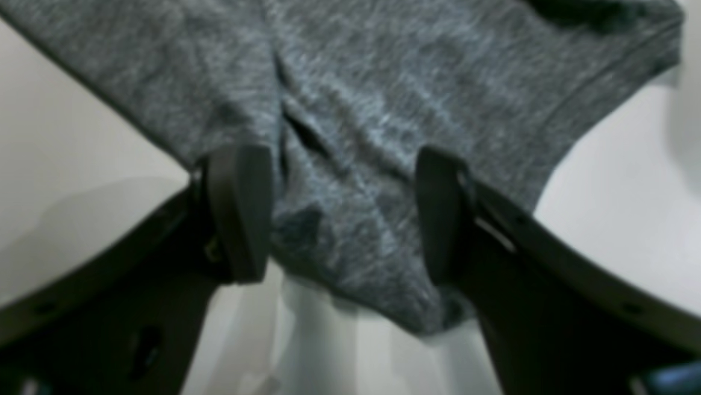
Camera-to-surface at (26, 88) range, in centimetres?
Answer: 14.7 centimeters
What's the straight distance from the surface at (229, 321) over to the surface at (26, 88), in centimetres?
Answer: 14.4 centimeters
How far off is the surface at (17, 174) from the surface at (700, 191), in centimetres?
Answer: 33.1 centimeters
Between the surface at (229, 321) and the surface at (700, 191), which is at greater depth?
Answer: The surface at (700, 191)
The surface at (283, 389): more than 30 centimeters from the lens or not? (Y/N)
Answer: N
